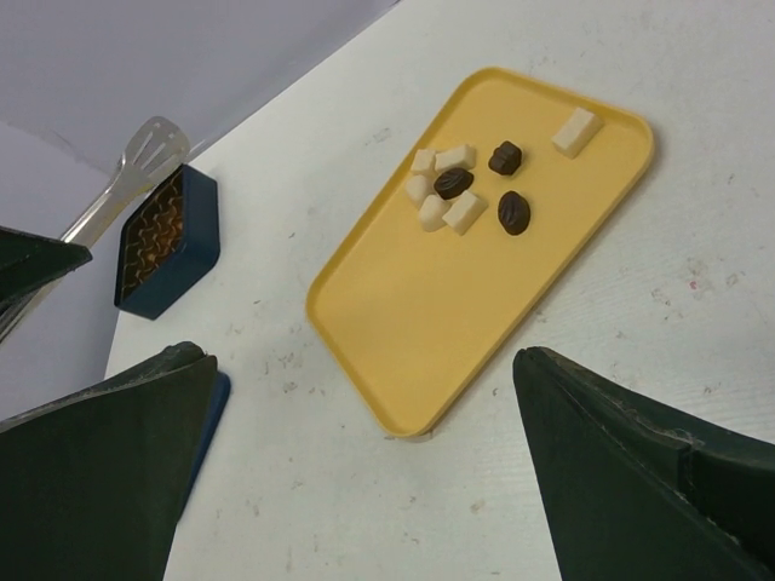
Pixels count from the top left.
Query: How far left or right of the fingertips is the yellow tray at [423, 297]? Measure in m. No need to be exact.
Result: right by 0.05 meters
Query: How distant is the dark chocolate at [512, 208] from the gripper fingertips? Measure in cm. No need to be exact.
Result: 30 centimeters
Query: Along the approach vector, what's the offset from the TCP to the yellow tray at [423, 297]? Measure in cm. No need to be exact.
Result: 21 centimeters
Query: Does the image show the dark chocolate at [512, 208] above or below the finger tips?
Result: above
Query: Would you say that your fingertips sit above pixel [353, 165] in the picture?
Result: no
